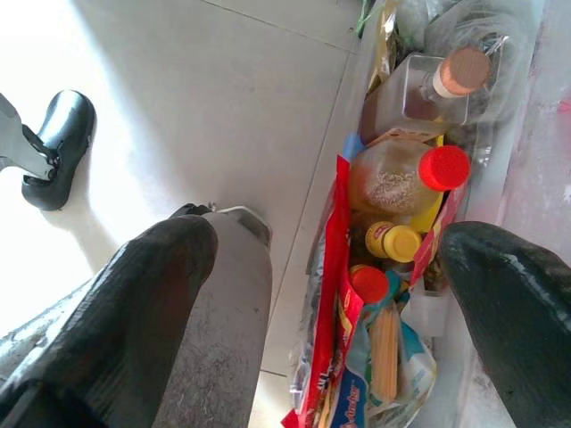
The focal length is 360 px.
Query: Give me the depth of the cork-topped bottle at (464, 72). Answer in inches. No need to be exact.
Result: Roughly 12 inches
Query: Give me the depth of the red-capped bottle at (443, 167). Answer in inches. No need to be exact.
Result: Roughly 12 inches
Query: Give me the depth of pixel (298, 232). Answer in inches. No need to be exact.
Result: Roughly 26 inches
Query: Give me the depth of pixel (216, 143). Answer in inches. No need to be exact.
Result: Roughly 25 inches
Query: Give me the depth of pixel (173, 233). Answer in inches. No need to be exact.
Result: Roughly 3 inches
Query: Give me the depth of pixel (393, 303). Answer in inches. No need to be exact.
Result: Roughly 17 inches
